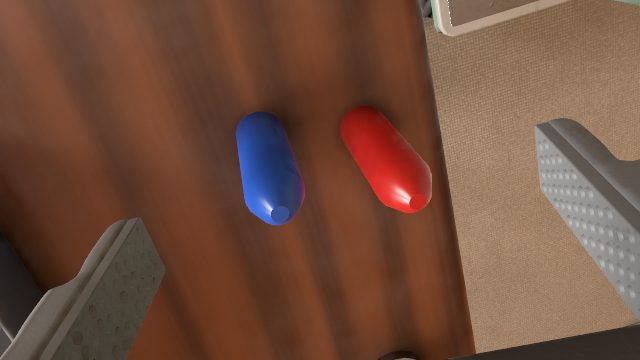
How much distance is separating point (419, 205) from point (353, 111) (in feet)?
0.302

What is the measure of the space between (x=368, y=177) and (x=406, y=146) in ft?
0.078

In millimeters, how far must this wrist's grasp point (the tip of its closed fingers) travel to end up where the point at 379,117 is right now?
153

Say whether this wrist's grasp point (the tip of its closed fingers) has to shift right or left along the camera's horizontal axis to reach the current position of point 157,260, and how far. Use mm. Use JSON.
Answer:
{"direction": "left", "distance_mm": 53}

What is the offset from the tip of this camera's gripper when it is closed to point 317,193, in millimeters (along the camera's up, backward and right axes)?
(-2, -182, -6)

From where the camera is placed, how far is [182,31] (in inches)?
10.95

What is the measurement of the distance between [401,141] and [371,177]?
0.025 meters

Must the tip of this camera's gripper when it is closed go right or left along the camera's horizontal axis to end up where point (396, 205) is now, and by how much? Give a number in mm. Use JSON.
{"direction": "right", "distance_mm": 30}

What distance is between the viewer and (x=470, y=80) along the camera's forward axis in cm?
115.5

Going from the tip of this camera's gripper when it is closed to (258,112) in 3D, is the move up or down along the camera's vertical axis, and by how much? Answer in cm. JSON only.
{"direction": "up", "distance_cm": 4.4}

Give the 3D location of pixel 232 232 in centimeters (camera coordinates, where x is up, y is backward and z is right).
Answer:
(-3.3, -33.5, -5.4)

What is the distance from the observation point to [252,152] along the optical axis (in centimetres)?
25.8

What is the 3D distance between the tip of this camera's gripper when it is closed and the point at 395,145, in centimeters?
11.4

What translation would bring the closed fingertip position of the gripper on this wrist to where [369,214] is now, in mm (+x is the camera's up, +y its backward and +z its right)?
(-16, -196, 27)

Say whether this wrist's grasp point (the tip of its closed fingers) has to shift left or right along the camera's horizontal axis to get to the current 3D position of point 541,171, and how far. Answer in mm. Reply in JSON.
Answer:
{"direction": "right", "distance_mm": 54}

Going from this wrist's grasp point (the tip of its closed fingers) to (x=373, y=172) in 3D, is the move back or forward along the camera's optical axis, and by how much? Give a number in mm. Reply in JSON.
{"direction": "forward", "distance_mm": 104}

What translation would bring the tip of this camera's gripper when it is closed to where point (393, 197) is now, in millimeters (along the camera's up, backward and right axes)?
(-1, -90, 28)

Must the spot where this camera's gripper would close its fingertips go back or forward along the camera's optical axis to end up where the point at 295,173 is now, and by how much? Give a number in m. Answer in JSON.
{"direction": "forward", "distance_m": 0.089}

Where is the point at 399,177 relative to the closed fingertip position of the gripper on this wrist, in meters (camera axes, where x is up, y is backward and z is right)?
(0.008, -0.089, 0.031)

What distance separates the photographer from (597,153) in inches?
4.70
